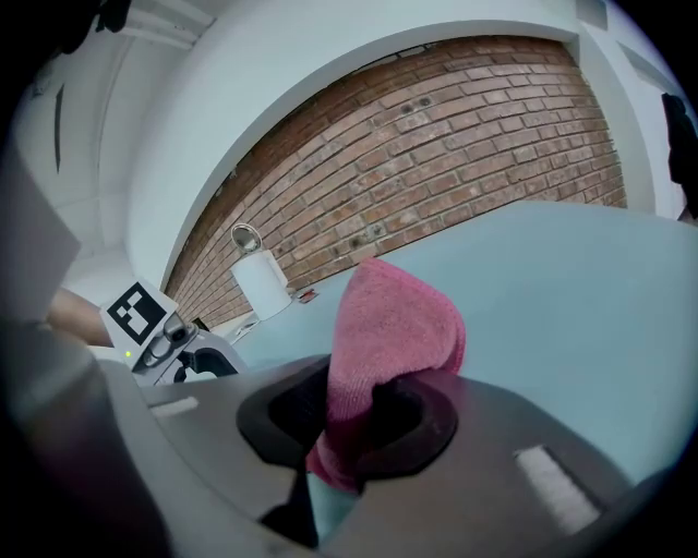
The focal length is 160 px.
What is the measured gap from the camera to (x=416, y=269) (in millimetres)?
326

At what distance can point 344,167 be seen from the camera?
52.7 centimetres

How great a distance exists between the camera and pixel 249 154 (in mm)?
590

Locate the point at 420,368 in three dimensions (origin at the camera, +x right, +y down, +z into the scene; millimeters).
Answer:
(35, 48, 73)

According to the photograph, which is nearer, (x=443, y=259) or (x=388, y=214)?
(x=443, y=259)

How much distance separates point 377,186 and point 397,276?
0.516 meters

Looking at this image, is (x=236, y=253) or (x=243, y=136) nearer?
(x=243, y=136)

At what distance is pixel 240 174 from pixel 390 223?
2.432ft

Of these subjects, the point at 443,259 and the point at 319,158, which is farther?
the point at 319,158

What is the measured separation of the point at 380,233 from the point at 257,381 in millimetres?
565

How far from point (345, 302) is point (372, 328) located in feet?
0.089

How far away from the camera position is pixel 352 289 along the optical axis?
0.362 feet

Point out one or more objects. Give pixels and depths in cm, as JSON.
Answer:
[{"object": "cloth", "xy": [387, 338], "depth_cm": 8.3}]

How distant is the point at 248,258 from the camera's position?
1.623 ft

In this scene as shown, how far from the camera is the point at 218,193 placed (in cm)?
70.9

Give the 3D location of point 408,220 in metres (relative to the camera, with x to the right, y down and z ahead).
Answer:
(0.193, -0.179, 0.532)

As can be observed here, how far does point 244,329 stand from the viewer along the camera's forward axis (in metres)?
0.514

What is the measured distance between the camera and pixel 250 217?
702 millimetres
